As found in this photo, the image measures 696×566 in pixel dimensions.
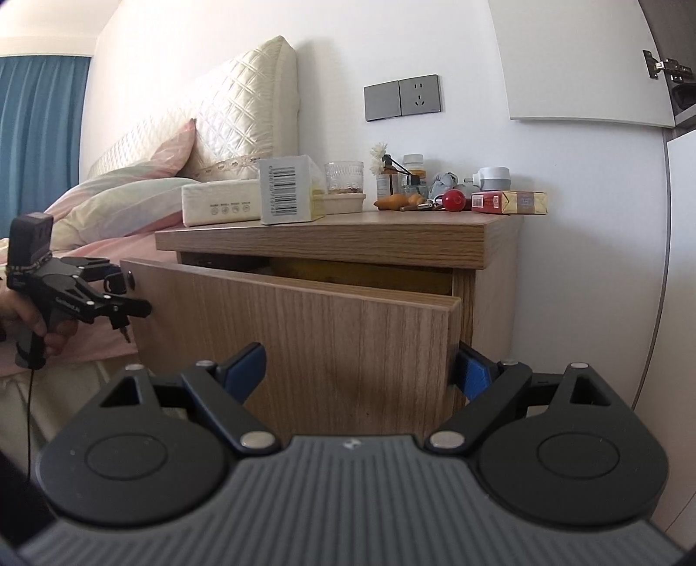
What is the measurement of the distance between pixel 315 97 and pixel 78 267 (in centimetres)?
65.9

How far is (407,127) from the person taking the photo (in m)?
0.63

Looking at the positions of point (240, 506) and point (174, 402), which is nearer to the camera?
point (240, 506)

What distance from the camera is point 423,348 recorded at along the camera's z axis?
112mm

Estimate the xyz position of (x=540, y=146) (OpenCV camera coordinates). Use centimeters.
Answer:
(34.6, -22.9, 49.9)

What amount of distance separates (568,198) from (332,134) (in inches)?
21.15

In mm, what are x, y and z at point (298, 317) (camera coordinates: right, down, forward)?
(-25, 21, 143)

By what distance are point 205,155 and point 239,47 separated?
0.42 meters

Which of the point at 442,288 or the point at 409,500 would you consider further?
the point at 442,288

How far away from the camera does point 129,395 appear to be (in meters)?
0.07

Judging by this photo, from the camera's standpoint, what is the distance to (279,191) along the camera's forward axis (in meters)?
0.23

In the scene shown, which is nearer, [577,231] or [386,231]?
[386,231]

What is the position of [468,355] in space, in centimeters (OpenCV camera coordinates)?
(4.2, 3.2, 11.1)

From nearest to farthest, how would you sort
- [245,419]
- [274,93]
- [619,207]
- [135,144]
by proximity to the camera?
1. [245,419]
2. [619,207]
3. [274,93]
4. [135,144]

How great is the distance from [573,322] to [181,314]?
643 millimetres

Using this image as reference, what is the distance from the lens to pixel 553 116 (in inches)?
17.96

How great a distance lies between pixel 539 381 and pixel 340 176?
0.55 meters

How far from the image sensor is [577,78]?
406 millimetres

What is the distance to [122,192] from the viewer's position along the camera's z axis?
0.48 meters

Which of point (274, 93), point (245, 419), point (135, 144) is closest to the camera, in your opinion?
point (245, 419)

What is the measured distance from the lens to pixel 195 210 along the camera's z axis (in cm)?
39.2

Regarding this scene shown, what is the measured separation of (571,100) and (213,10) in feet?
4.07

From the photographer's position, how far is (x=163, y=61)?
1.07 metres
